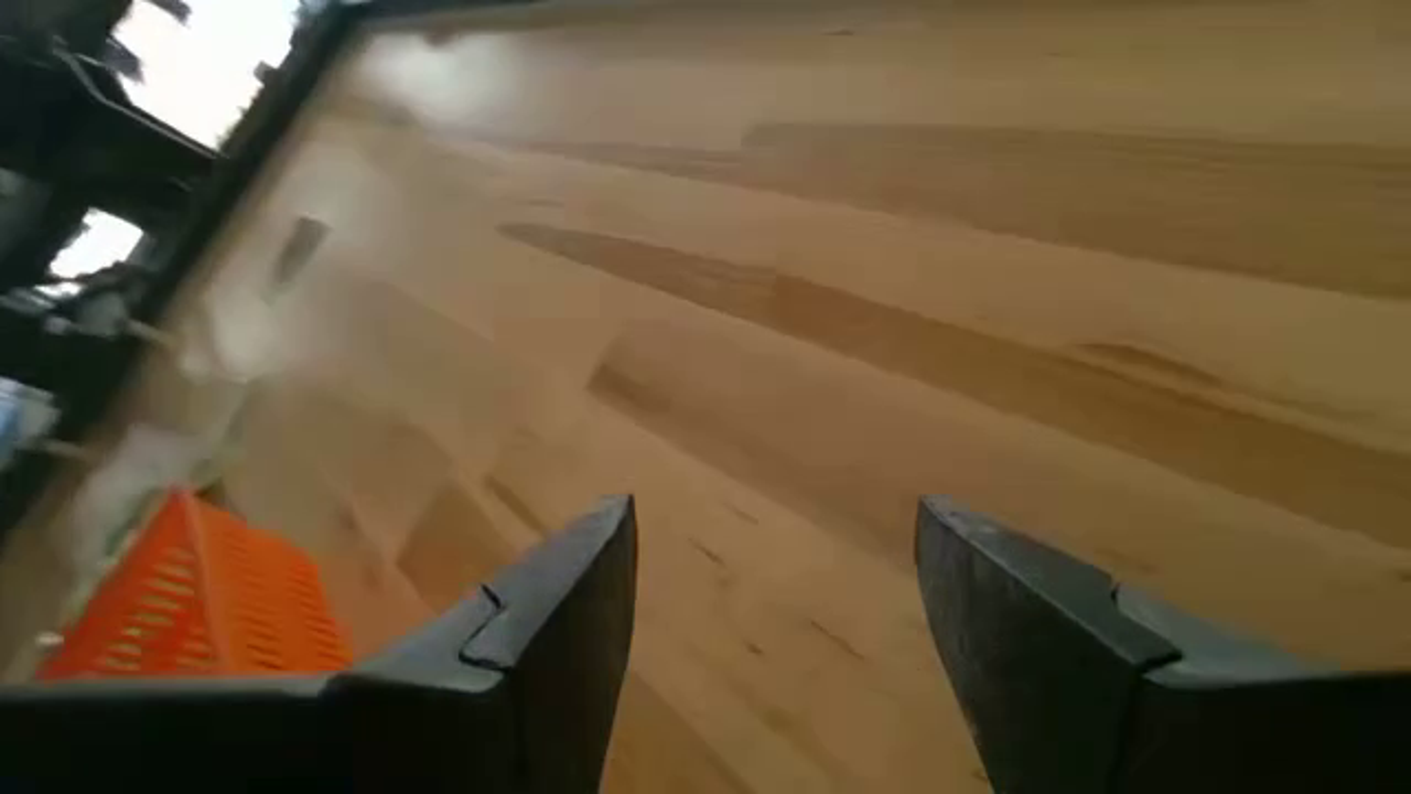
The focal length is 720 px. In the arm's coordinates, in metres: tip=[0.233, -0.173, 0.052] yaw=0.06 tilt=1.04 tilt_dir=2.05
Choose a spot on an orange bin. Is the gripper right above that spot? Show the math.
Orange bin: at (208, 607)
Where the gripper would land: (931, 616)
Error right in the picture ~ -0.193 m
Error up in the picture ~ 0.015 m
Picture right, in the arm's axes = (cos(yaw), sin(yaw)) = (cos(0.06), sin(0.06)) = (0.998, 0.060)
Picture up, in the arm's axes = (-sin(yaw), cos(yaw)) = (-0.060, 0.998)
Move = error right * picture right + error up * picture up = -0.193 * (0.998, 0.060) + 0.015 * (-0.060, 0.998) = (-0.194, 0.003) m
Goal = tip + move = (0.233, -0.173) + (-0.194, 0.003) = (0.039, -0.170) m
Length of the move = sqrt((-0.194)**2 + 0.003**2) = 0.194 m
Lined up (within 0.02 m)? 0.194 >= 0.02, so no
